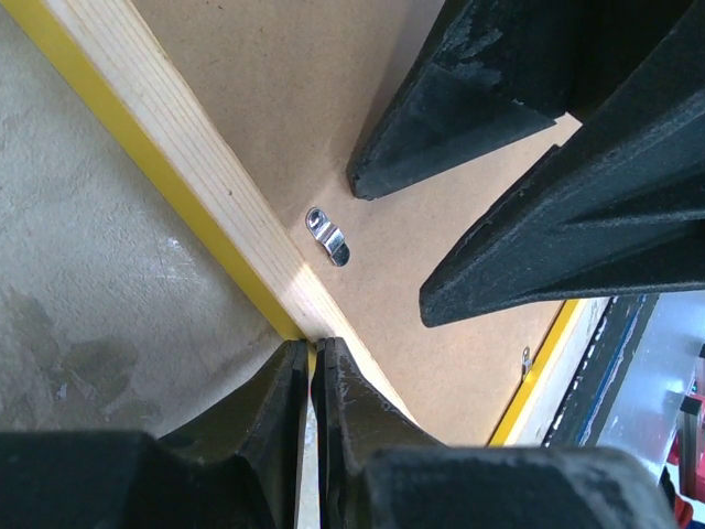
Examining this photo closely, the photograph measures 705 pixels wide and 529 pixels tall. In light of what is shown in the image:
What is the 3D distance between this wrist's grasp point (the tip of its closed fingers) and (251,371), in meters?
0.023

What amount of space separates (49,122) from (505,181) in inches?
7.60

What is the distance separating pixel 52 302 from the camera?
10.7cm

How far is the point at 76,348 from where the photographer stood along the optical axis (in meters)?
0.113

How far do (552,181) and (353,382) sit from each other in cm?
5.9

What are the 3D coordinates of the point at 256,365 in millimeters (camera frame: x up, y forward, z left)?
(-33, 154, 32)

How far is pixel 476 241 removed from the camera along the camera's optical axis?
107 mm

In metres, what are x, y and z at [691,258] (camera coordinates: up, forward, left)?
(0.001, 0.117, -0.083)

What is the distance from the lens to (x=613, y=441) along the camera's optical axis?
50.8cm

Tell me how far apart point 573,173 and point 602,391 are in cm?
42.1

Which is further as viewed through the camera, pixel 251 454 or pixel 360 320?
pixel 360 320

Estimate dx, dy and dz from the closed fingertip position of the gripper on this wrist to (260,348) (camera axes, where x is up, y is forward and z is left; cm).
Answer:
(-0.1, 0.7, 1.8)

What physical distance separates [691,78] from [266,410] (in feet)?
0.304

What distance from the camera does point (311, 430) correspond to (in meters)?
0.162

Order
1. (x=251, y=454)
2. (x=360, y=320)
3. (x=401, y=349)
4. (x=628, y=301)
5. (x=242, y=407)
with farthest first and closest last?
(x=628, y=301), (x=401, y=349), (x=360, y=320), (x=242, y=407), (x=251, y=454)

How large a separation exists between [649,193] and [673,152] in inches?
0.39

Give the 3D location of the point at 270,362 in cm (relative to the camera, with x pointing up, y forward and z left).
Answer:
(-2.5, 11.9, 2.1)

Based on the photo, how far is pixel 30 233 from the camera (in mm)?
102

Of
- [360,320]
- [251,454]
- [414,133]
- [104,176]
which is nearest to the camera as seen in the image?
[251,454]

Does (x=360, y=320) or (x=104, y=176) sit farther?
(x=360, y=320)

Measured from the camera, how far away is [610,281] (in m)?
0.118

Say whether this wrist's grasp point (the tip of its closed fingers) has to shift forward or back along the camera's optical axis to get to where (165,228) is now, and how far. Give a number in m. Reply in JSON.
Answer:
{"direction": "back", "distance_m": 0.024}

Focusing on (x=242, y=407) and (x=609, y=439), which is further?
(x=609, y=439)

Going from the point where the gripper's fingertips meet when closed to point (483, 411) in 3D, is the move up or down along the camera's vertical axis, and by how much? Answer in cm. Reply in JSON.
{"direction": "down", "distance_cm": 5.4}

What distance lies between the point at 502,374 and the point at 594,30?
18.6cm

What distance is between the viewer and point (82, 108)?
0.105 metres

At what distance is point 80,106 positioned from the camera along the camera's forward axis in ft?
0.342
